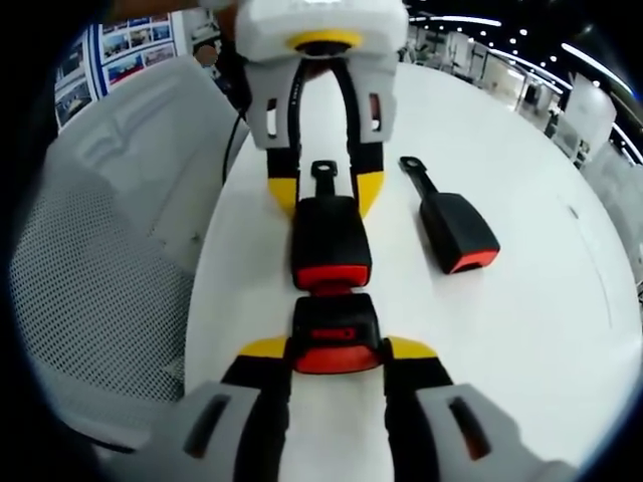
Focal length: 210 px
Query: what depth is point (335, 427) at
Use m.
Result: 0.094 m
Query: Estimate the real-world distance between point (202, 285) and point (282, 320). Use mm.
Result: 75 mm
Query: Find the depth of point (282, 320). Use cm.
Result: 13.4 cm
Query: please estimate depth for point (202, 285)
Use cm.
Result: 14.9 cm
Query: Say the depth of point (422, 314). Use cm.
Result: 13.3 cm
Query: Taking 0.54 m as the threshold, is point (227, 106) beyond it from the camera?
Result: no
